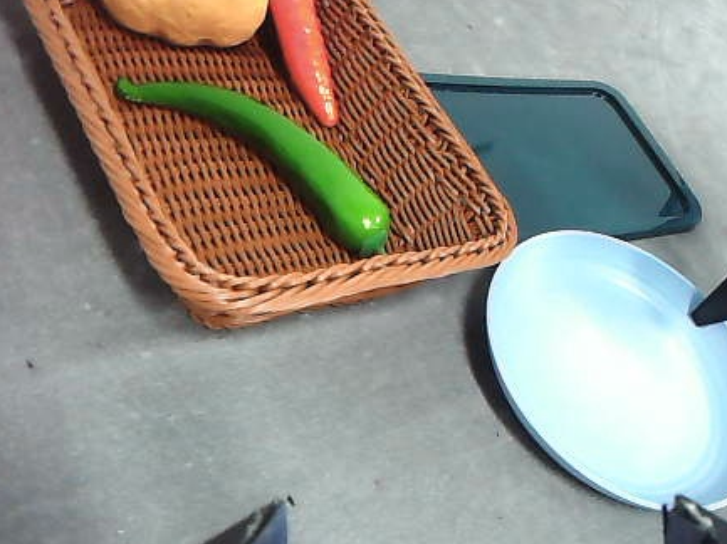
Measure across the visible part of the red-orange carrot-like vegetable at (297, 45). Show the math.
Real span ≈ 2.5 cm
Opposite edges: (282, 50), (322, 38)
Apparent span = √((322 - 282)² + (50 - 38)²) = 42 px
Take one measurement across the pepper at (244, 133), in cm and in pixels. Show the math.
Real span ≈ 14.1 cm
Opposite edges: (165, 81), (389, 230)
Apparent span = √((389 - 165)² + (230 - 81)²) = 269 px
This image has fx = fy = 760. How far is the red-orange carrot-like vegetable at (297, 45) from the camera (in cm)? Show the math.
Depth = focal length × real span / apparent span = 760 × 2.5 / 42 = 45.2 cm
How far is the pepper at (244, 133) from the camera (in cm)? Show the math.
Depth = focal length × real span / apparent span = 760 × 14.1 / 269 = 39.8 cm
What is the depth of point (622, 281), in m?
0.527
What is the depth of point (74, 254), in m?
0.359
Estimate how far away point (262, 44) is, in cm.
47.6
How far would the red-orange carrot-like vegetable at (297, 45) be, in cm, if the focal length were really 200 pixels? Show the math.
Depth = focal length × real span / apparent span = 200 × 2.5 / 42 = 11.9 cm
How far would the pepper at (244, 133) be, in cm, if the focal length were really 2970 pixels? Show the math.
Depth = focal length × real span / apparent span = 2970 × 14.1 / 269 = 155.7 cm
